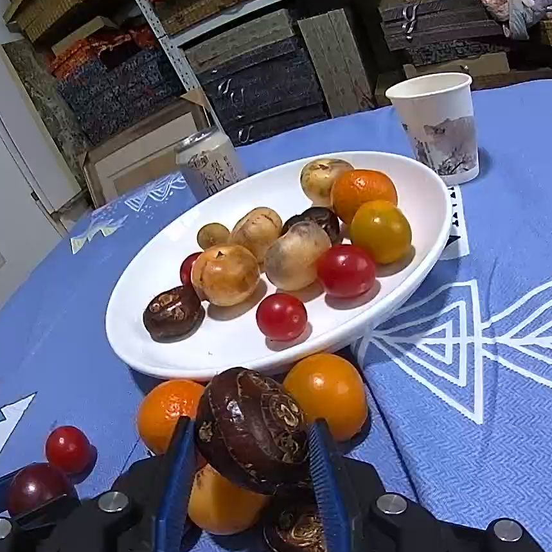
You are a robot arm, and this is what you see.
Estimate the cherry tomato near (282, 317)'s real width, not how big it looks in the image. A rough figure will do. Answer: 1 in
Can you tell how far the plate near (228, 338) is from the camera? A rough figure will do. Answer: 10 in
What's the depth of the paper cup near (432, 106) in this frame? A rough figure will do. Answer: 9 in
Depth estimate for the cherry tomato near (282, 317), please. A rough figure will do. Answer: 8 in
